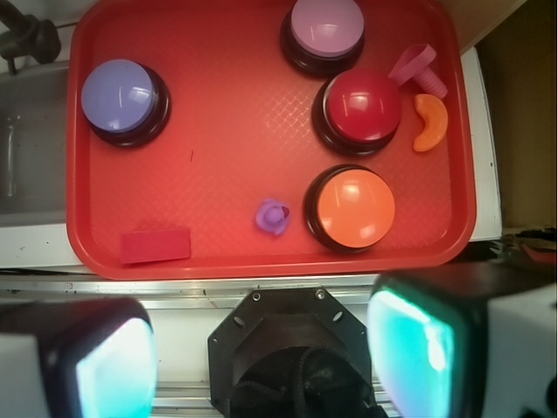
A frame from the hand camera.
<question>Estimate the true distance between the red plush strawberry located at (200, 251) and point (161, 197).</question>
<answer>The camera can't see the red plush strawberry from here.</answer>
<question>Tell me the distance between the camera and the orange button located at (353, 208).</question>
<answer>257 mm</answer>
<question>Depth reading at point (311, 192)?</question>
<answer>279 mm</answer>
